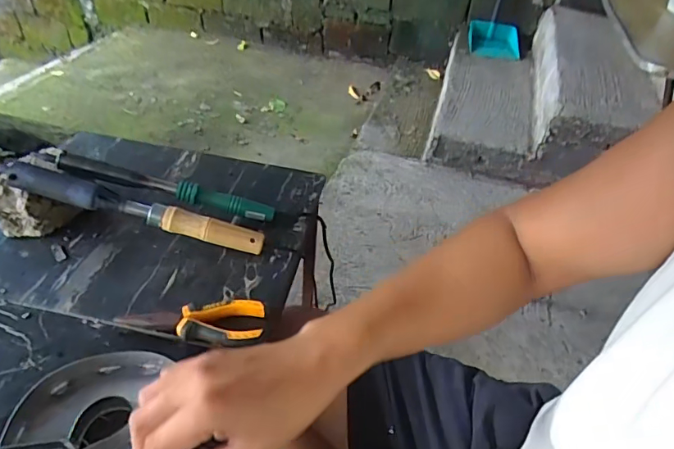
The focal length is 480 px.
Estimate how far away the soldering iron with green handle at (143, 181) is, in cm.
61.1
